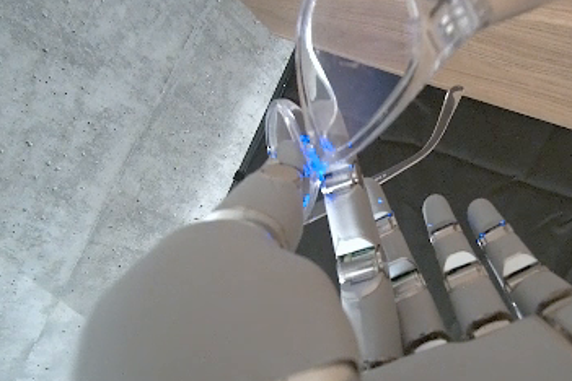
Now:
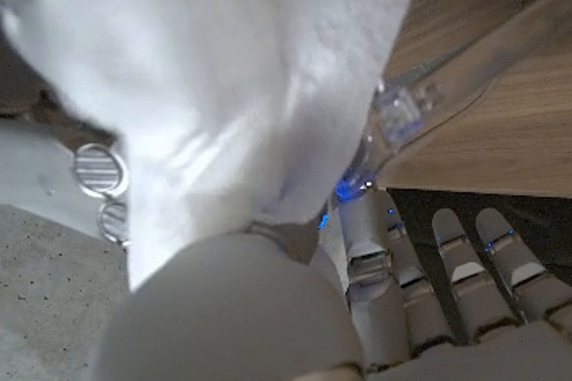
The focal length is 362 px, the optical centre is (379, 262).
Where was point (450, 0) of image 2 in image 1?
out of view
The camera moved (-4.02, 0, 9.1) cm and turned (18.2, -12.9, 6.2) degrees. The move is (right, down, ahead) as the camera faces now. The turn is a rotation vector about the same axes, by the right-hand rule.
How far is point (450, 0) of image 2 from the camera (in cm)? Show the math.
In image 1: out of view, so can't triangulate
Depth by eye ≈ 30.5 cm
